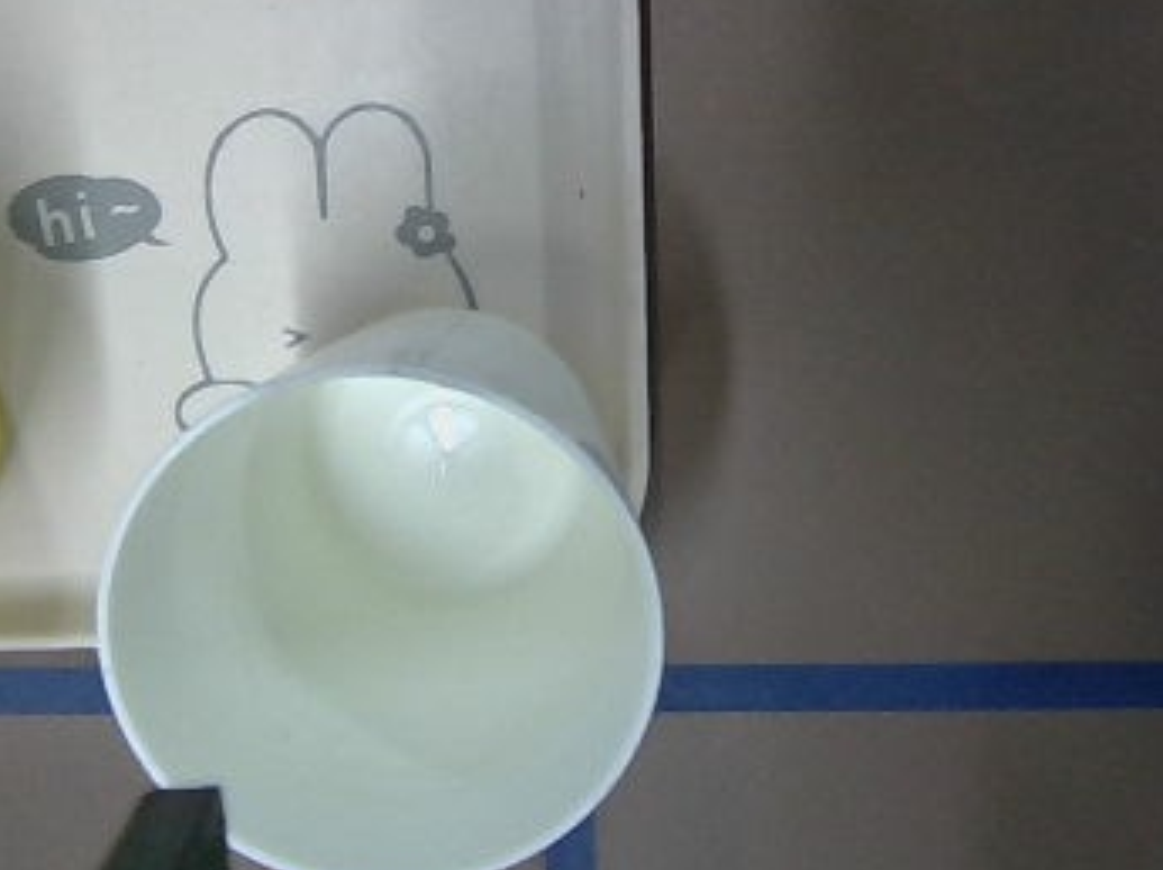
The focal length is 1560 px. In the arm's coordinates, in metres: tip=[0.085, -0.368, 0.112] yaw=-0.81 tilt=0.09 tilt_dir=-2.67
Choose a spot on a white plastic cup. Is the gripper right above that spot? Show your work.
White plastic cup: at (379, 605)
Going straight down, the gripper lands at: (682, 453)
Gap right in the image ≈ -0.052 m
Gap up in the image ≈ -0.021 m
Image right, in the arm's axes = (cos(yaw), sin(yaw)) = (cos(-0.81), sin(-0.81)) = (0.689, -0.724)
Image up, in the arm's axes = (-sin(yaw), cos(yaw)) = (0.724, 0.689)
Move = gap right × image right + gap up × image up = -0.052 × (0.689, -0.724) + (-0.021) × (0.724, 0.689) = (-0.051, 0.023) m
Goal = tip + move = (0.085, -0.368) + (-0.051, 0.023) = (0.034, -0.345) m
Length of the move = √((-0.051)² + 0.023²) = 0.056 m
Lined up (within 0.02 m)? 0.056 ≥ 0.02, so no
